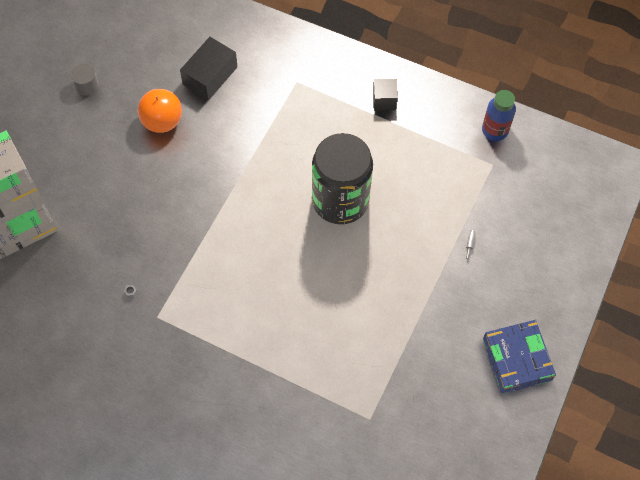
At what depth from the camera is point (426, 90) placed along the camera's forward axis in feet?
5.622

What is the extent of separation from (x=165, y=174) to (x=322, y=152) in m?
0.276

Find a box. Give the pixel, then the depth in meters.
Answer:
(519, 356), 1.499 meters

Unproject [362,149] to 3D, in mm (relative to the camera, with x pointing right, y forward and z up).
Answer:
(60, 1514, 127)

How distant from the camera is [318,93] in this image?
5.606 feet

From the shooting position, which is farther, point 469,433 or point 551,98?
point 551,98

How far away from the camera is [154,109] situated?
1.625 meters

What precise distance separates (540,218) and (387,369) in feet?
1.102

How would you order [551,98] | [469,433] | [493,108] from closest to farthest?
1. [469,433]
2. [493,108]
3. [551,98]

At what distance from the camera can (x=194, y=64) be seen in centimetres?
167.9

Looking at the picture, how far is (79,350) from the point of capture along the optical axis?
1.528m

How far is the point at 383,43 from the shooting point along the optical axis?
109.12 inches

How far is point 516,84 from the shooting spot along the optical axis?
8.935ft

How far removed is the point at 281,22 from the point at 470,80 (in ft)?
3.480

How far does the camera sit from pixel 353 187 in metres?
1.508

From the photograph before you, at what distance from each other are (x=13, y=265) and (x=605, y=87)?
1.690 metres

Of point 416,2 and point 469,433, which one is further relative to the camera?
point 416,2

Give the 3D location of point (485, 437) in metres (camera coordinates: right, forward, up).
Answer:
(0.228, 1.481, -0.272)
